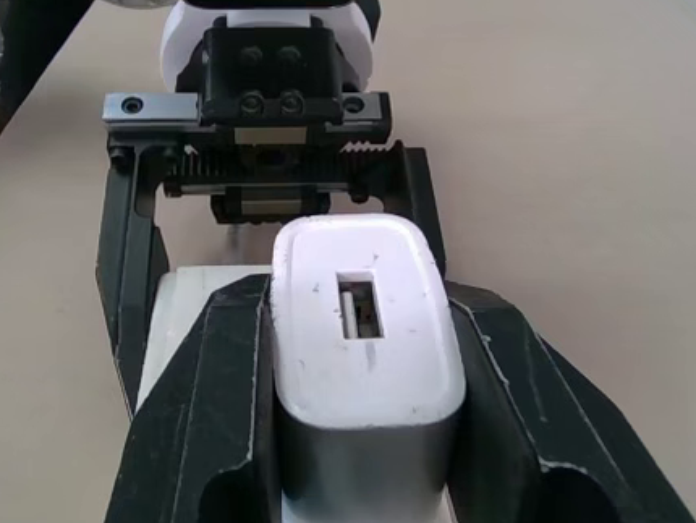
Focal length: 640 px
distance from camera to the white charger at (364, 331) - 81 mm
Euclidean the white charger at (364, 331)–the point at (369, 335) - 1 mm
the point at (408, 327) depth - 78 mm
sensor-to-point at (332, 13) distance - 180 mm
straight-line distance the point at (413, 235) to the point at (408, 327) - 17 mm
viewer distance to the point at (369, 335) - 81 mm
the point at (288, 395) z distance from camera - 72 mm
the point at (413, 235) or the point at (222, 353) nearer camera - the point at (222, 353)
